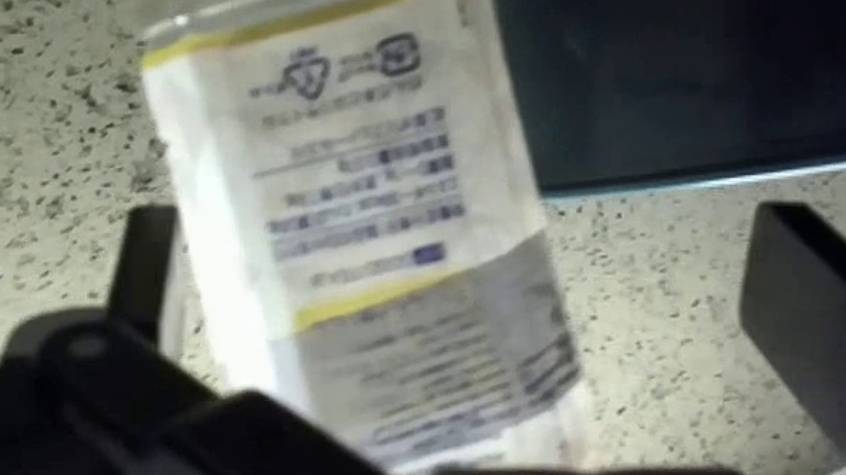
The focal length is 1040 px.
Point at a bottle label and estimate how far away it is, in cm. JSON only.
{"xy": [334, 113], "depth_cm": 13.7}
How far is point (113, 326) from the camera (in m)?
0.120
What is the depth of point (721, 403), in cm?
44.3
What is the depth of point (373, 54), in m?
0.137
